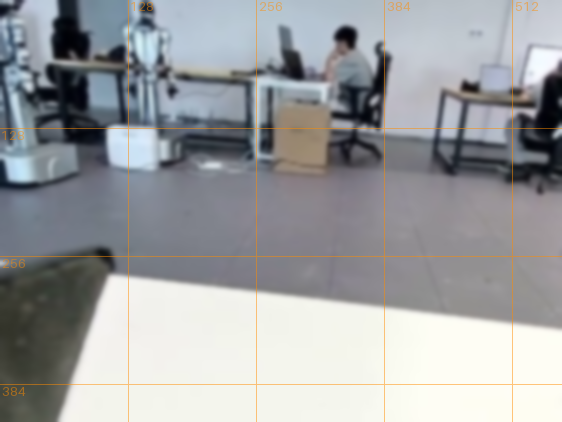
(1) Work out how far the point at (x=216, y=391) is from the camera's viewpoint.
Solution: I'd estimate 38.1 cm.
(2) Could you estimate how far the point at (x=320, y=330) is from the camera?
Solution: It's roughly 47.1 cm from the lens.
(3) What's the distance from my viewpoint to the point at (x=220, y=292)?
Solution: It's 53.6 cm away.
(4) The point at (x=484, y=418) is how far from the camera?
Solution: The point at (x=484, y=418) sits about 35.9 cm away.
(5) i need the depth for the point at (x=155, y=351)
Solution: It's about 43.1 cm away.
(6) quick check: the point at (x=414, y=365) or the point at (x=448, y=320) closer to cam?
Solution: The point at (x=414, y=365) is closer.
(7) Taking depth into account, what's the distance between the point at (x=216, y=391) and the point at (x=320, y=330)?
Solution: 13.2 cm
